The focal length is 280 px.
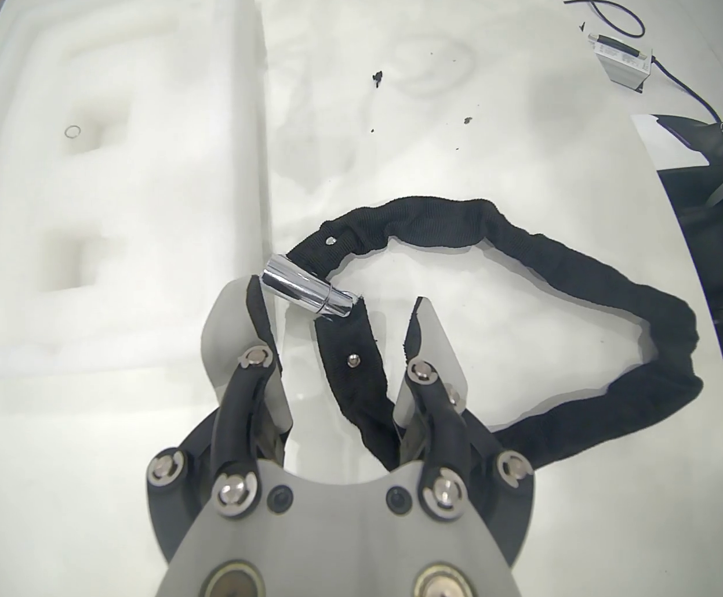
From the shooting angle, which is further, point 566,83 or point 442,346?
point 566,83

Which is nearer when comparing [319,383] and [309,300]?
[309,300]

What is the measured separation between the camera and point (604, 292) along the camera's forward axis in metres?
0.165

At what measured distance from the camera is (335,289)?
143mm

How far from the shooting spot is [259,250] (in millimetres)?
164

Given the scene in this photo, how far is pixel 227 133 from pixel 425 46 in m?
0.175

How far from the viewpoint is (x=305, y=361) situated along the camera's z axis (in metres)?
0.164

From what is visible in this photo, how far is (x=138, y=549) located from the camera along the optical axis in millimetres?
139

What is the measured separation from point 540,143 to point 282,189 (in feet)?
0.601

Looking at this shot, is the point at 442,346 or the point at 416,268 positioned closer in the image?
the point at 442,346

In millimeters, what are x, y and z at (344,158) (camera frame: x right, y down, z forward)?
(-12, -98, 194)

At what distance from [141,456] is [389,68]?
0.318 meters

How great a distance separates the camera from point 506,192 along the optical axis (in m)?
0.189

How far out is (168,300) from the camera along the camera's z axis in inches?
5.17

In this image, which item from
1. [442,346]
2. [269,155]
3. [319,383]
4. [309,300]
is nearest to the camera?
[442,346]

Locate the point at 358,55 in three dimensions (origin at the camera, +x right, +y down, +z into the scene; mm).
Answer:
(-2, -191, 213)

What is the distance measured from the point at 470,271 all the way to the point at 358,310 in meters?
0.078

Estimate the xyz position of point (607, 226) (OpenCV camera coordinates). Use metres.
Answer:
(0.162, -0.047, 0.184)

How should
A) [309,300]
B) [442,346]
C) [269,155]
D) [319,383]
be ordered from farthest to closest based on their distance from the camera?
[269,155]
[319,383]
[309,300]
[442,346]

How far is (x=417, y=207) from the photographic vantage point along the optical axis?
170 millimetres

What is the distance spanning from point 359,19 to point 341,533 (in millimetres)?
326

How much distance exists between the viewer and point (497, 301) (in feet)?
0.564

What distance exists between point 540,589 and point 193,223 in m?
0.274
